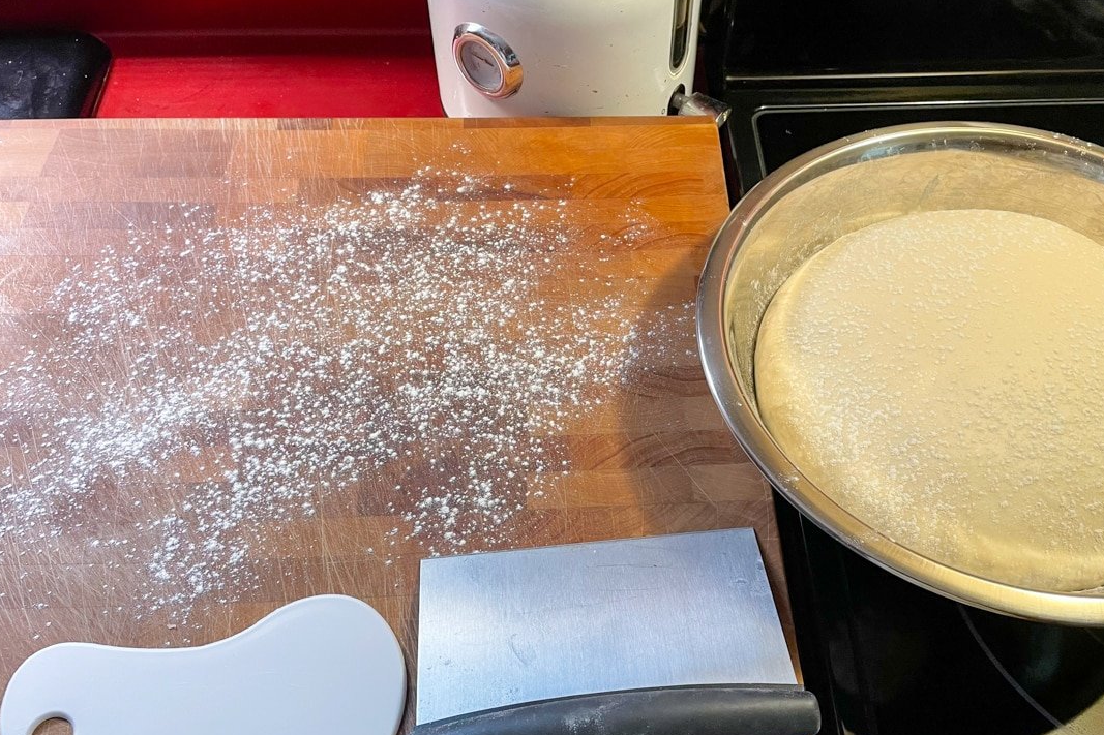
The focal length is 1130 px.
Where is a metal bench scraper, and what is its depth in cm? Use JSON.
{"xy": [601, 659], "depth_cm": 46.2}
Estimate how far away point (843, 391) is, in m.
0.497
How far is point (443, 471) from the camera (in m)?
0.515
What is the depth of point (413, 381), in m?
0.541
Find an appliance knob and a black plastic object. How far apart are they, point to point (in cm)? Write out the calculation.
Appliance knob: pixel (486, 61), depth ≈ 60.4 cm
Black plastic object: pixel (612, 733), depth ≈ 42.9 cm
Difference in the image plane ≈ 32.2 cm
Depth difference = 60.4 - 42.9 = 17.5 cm
Distance = √(difference in the image plane² + depth difference²) = √(32.2² + 17.5²) = 36.6 cm
